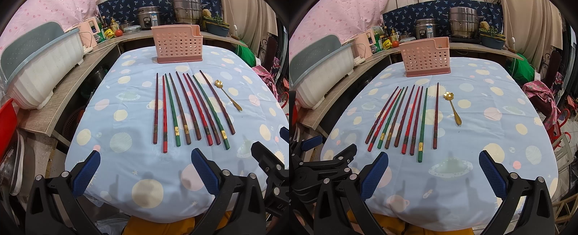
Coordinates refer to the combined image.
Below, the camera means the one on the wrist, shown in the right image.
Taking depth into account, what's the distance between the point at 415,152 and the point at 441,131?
Approx. 70 mm.

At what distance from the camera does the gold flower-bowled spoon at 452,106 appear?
Approx. 284 mm.

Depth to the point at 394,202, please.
Approx. 145 mm.

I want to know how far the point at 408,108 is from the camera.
Approx. 299 mm.

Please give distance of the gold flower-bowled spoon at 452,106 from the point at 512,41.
Approx. 1066 mm.

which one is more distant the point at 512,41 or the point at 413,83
The point at 512,41.

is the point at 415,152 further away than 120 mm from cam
Yep.

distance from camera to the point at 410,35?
Approx. 968 mm.

